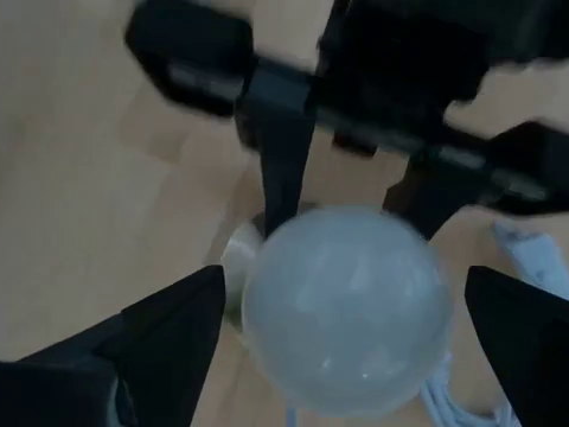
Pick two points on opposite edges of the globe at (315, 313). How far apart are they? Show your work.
Actual size ≈ 5.8 cm
Opposite edges: (240, 319), (449, 304)
Size in the image = sqrt((449 - 240)^2 + (319 - 304)^2) = 210 px
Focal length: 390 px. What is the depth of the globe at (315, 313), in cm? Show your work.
Distance from the camera = focal length * actual size / size in the image = 390 * 5.8 / 210 = 10.8 cm
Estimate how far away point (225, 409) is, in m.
0.223
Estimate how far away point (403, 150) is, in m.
0.152
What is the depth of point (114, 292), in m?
0.226
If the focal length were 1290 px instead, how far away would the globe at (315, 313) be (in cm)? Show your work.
Distance from the camera = focal length * actual size / size in the image = 1290 * 5.8 / 210 = 35.6 cm
